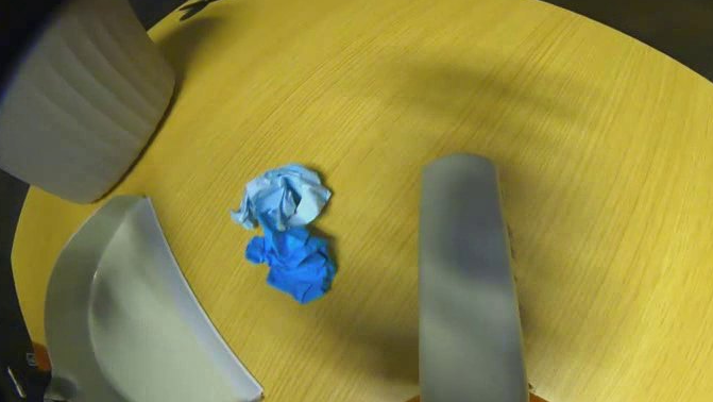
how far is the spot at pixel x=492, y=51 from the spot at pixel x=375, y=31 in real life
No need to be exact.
11 centimeters
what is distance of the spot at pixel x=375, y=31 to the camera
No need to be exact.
29 centimeters
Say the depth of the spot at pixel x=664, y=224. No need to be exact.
15 centimeters
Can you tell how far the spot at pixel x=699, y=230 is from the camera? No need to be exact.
14 centimeters
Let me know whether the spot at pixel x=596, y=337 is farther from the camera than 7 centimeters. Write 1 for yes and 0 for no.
1
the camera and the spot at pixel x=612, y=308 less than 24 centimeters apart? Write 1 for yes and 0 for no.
1
